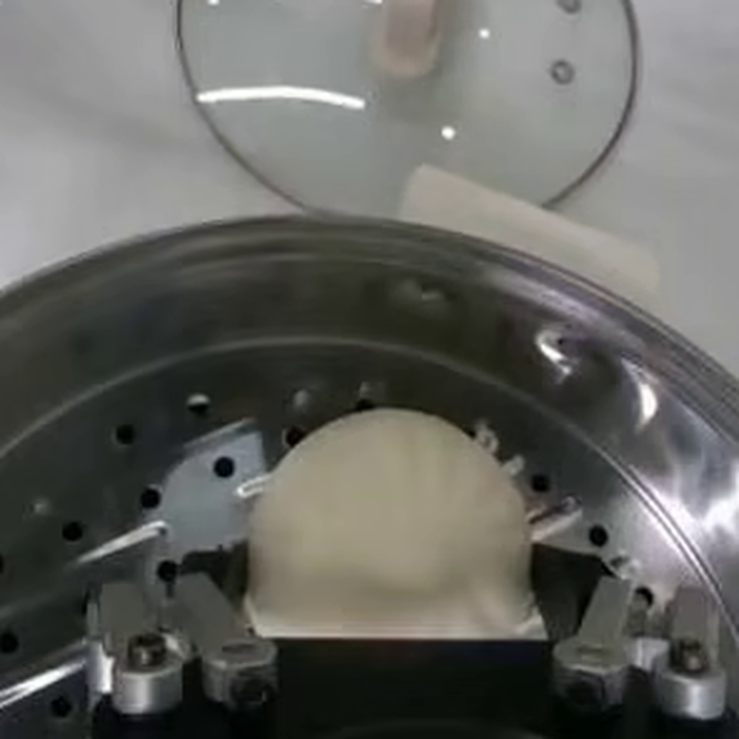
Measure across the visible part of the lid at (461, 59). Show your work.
True size ≈ 27.7 cm
Edge pixels: (183, 59), (635, 59)
Size in pixels = 635 - 183 = 452 px
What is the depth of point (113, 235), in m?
0.443
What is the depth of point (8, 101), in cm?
46.4
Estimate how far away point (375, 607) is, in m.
0.227
